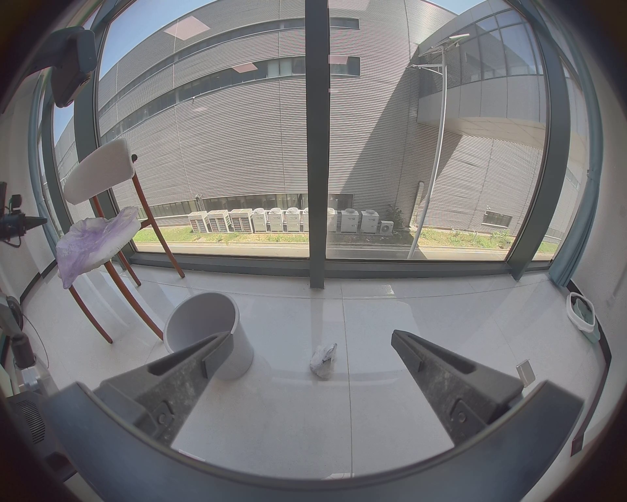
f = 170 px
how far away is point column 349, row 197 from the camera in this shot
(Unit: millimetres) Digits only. 730
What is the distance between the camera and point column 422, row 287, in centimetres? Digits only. 78.1
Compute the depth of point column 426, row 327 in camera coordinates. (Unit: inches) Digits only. 23.5
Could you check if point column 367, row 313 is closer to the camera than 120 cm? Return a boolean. True
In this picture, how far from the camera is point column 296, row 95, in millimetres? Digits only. 497
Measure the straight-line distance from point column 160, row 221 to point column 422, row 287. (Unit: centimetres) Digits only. 155.5
